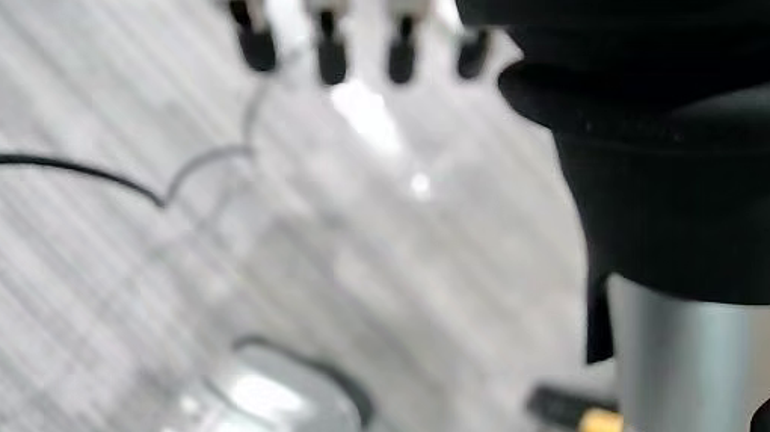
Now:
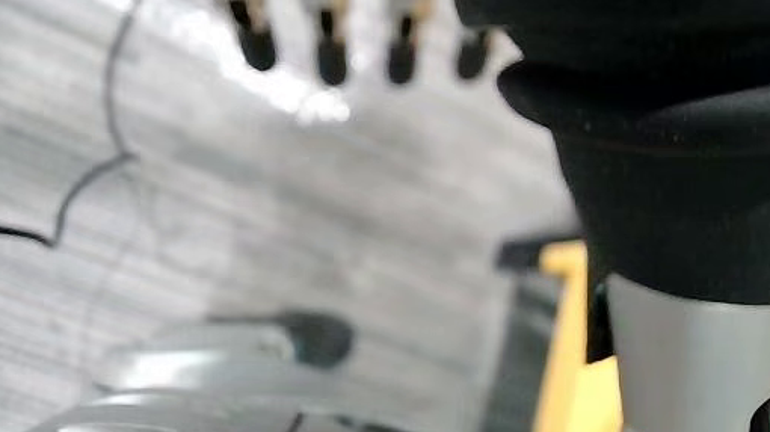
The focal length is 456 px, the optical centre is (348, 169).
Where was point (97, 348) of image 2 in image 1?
[156, 321]
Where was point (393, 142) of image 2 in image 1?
[470, 247]
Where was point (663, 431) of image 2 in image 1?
on the gripper
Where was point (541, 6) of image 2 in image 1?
on the gripper
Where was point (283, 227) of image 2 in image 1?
[349, 282]
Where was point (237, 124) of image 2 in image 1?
[346, 176]
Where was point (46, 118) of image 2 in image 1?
[202, 108]
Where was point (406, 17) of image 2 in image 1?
on the gripper
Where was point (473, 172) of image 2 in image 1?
[531, 306]
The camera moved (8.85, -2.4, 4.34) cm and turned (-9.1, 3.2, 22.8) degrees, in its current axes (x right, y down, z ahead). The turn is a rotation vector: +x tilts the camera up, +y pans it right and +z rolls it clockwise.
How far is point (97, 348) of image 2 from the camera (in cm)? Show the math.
Match in image 1: (156, 321)
Lens distortion: small
With the camera's turn undone = (156, 321) rotated by (9.1, -3.2, -22.8) degrees = (195, 312)
Parallax in x = 195 - 97 = 98 px
Pixels from centre = 195 - 348 = -153 px
Depth = (focal length * move right - pixels from centre * move ahead) / parallax = (456 * 8.85 - (-153) * 4.34) / 98 = (4035.6 - (-664.02)) / 98 = 4699.62 / 98 = 48.0 cm
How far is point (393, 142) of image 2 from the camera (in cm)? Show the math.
Match in image 1: (470, 247)
Lens distortion: small
With the camera's turn undone = (470, 247) rotated by (9.1, -3.2, -22.8) degrees = (449, 128)
Parallax in x = 449 - 393 = 56 px
Pixels from centre = 449 - 348 = 101 px
Depth = (focal length * move right - pixels from centre * move ahead) / parallax = (456 * 8.85 - 101 * 4.34) / 56 = (4035.6 - 438.34) / 56 = 3597.26 / 56 = 64.2 cm
